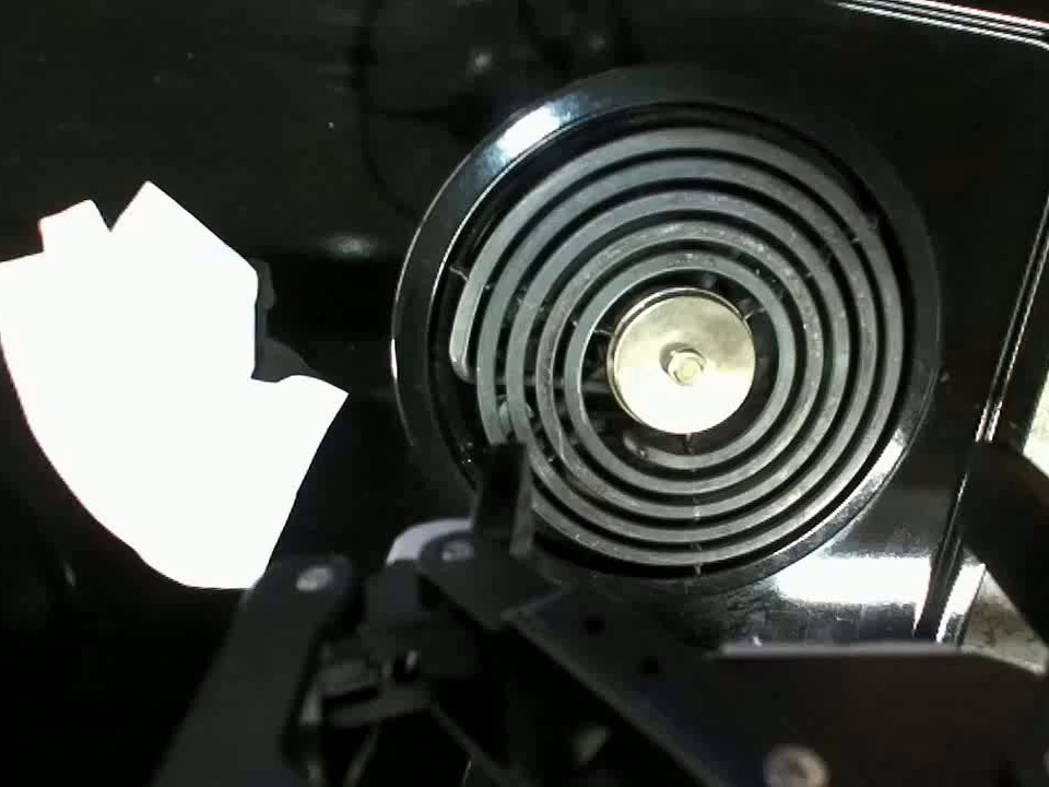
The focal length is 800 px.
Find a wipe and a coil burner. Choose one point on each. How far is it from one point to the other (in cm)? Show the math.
Wipe: at (150, 404), depth ≈ 32.8 cm
Coil burner: at (682, 361), depth ≈ 33.0 cm
Offset across the image ≈ 21.8 cm
Depth offset = 33.0 − 32.8 = 0.2 cm
Total distance = √(offset across the image² + depth offset²) = √(21.8² + 0.2²) = 21.8 cm
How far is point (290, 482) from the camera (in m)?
0.345
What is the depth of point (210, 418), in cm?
33.2
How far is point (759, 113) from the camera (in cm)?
31.3
